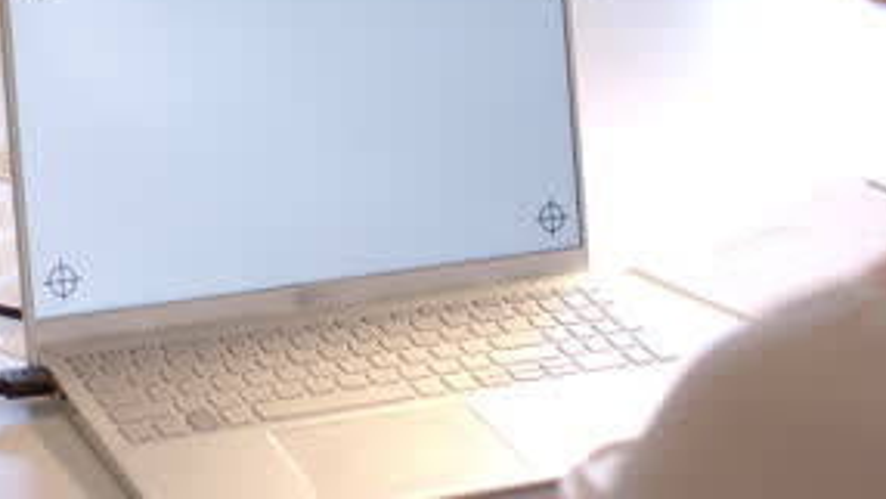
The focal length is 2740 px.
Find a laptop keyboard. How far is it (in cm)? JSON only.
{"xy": [364, 361], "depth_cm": 165.7}
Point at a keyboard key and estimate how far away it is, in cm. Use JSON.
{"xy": [339, 401], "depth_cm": 161.9}
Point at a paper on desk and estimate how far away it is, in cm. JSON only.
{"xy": [803, 249], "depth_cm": 186.2}
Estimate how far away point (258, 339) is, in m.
1.67
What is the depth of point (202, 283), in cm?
167.6
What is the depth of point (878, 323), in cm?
118.6
